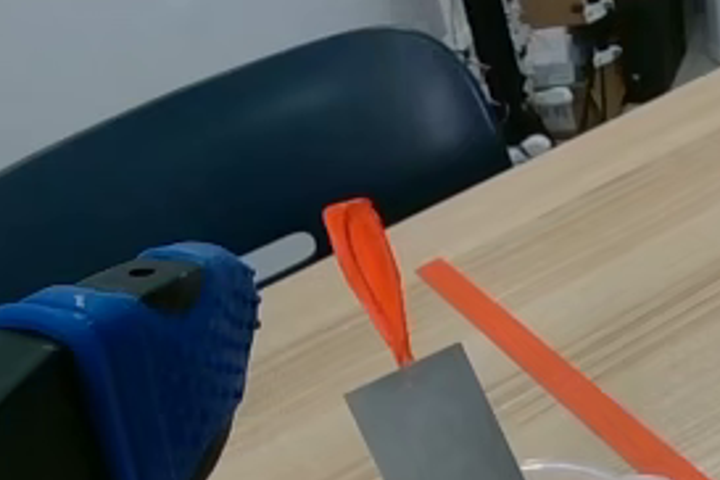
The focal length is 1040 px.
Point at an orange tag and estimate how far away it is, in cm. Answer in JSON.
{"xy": [365, 254], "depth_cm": 34.8}
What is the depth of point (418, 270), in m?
0.647
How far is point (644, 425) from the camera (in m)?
0.488
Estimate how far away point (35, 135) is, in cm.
123.4
